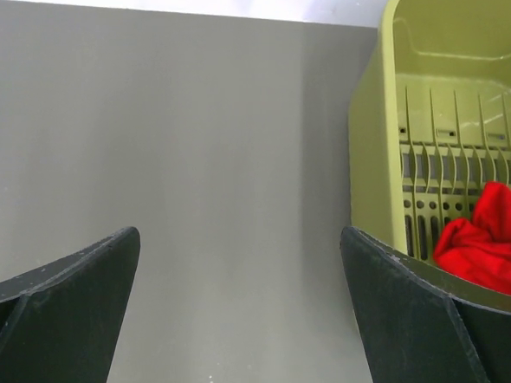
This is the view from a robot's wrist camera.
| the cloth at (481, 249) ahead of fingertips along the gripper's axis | 78 mm. |
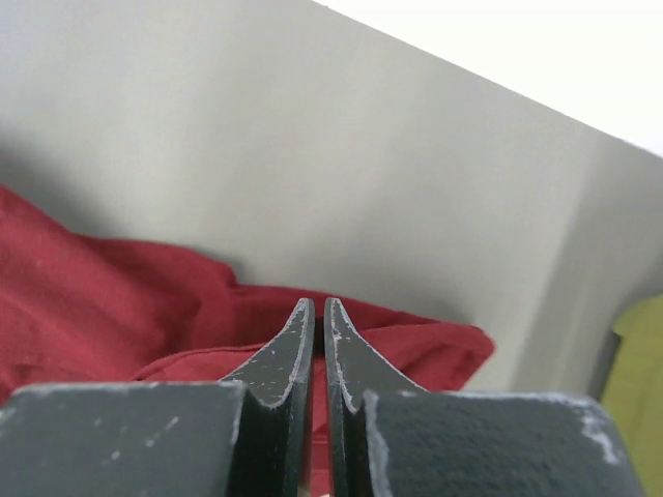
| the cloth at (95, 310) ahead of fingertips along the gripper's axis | 63 mm. |
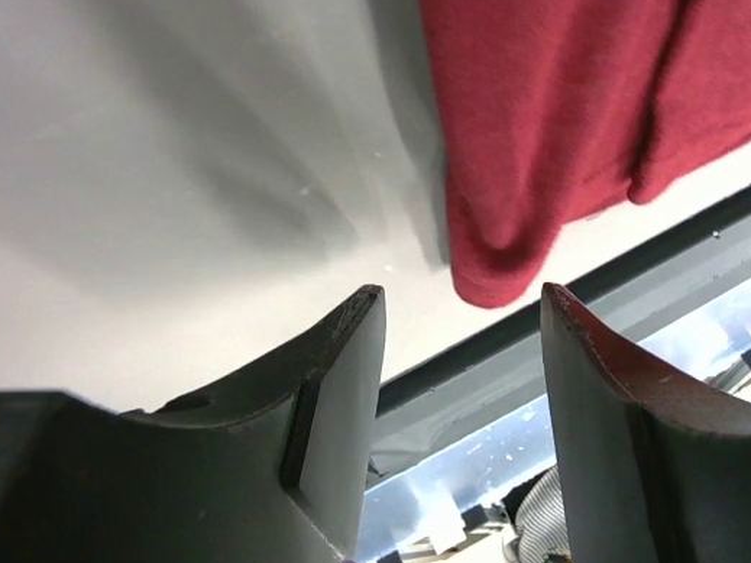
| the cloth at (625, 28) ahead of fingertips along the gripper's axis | 28 mm. |
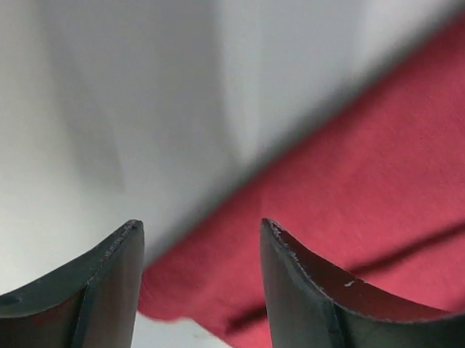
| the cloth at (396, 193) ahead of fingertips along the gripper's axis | 12 mm. |
